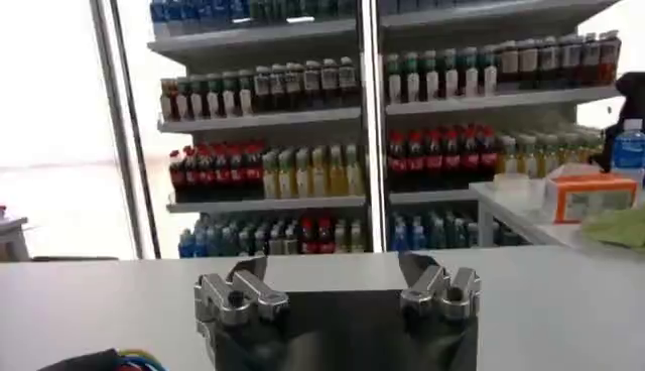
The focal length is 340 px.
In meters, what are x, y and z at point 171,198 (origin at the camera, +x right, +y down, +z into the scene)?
(-0.706, 0.027, 1.520)

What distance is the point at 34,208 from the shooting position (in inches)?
91.89

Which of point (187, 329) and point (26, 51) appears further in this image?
point (26, 51)

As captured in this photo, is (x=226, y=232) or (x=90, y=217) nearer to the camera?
(x=226, y=232)

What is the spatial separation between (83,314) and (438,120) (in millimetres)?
1492

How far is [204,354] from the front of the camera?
1.276ft

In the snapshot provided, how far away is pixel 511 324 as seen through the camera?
15.72 inches

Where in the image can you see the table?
[564, 291]

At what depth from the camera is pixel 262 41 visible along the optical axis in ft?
4.55

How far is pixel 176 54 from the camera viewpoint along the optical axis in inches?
59.77

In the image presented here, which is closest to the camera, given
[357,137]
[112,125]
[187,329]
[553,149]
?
[187,329]

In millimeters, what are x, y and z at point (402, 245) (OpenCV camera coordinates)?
(311, 217, 1363)

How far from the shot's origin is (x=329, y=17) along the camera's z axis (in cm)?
135.5

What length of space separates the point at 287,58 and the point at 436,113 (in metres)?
0.75

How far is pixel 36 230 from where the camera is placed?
7.775 feet

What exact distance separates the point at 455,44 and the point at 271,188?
1.04 m

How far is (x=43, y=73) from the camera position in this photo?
2116 mm

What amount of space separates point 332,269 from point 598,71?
133.8cm
